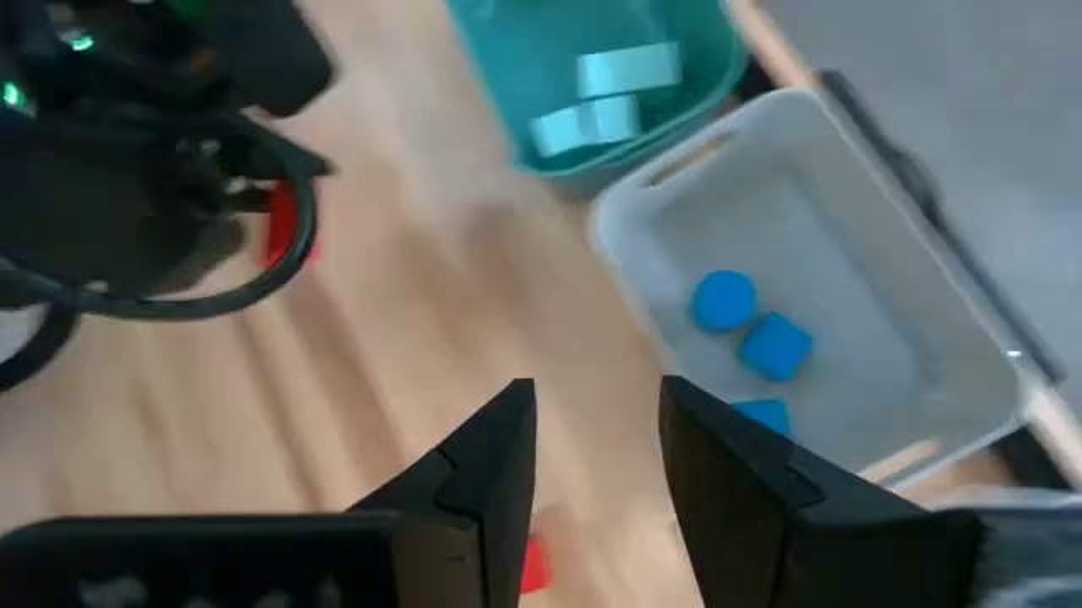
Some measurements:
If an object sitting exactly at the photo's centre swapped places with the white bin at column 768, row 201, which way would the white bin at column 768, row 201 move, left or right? left
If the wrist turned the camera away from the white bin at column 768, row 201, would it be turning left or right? left
